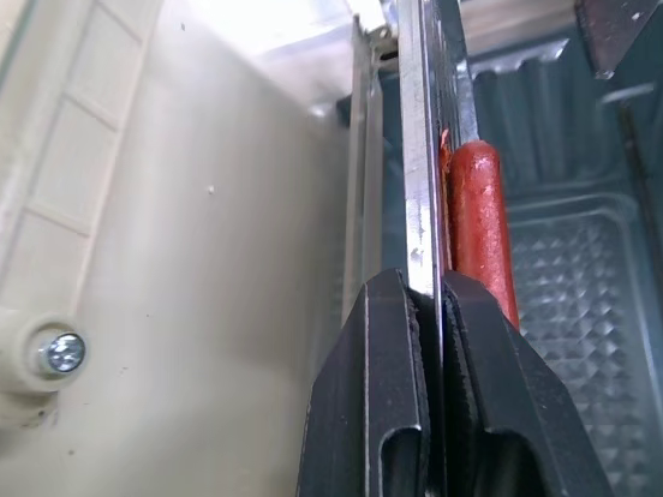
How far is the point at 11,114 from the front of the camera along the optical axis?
121mm

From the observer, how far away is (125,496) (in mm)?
138

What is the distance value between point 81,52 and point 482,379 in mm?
149

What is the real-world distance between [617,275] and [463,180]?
0.294 m

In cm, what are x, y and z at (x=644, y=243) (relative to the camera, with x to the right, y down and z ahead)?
(22.2, -0.4, 32.9)

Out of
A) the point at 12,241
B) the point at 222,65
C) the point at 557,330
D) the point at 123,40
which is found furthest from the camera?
the point at 557,330

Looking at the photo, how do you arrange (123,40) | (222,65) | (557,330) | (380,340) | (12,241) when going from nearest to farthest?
(380,340) < (12,241) < (123,40) < (222,65) < (557,330)

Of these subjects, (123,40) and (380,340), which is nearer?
(380,340)

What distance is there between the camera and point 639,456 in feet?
0.983

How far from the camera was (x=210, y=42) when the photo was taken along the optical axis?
22.3 centimetres

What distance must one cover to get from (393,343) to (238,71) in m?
0.212

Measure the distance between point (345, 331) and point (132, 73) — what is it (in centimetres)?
14.0

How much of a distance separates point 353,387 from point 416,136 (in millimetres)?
52

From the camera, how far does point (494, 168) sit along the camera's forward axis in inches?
4.25

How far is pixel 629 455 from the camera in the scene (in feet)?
0.992

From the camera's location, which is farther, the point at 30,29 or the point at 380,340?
the point at 30,29

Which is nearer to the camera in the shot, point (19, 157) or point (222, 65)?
point (19, 157)

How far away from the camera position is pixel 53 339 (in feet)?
0.399

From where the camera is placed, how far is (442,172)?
0.349 ft

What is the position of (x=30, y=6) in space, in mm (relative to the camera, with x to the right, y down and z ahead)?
(-83, -67, 131)

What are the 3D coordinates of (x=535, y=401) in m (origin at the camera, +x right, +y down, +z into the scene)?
(0.026, 0.020, 0.060)

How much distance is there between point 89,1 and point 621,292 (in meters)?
0.358

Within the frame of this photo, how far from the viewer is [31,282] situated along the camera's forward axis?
11.9cm
